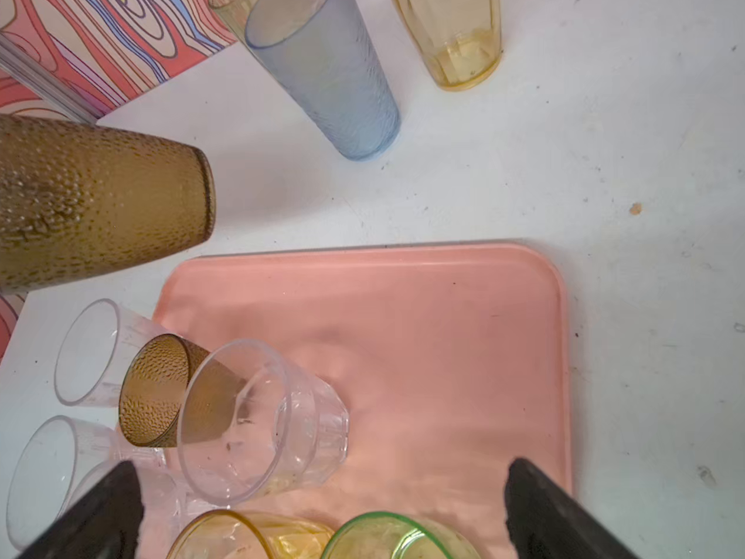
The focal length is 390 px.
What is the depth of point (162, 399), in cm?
27.9
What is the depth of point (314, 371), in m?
0.311
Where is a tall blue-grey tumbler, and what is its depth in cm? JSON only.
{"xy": [305, 29], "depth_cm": 25.6}
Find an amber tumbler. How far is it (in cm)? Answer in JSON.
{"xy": [94, 200], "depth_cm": 17.9}
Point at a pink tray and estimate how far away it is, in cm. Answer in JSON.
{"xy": [430, 329], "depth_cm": 27.5}
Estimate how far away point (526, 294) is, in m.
0.251
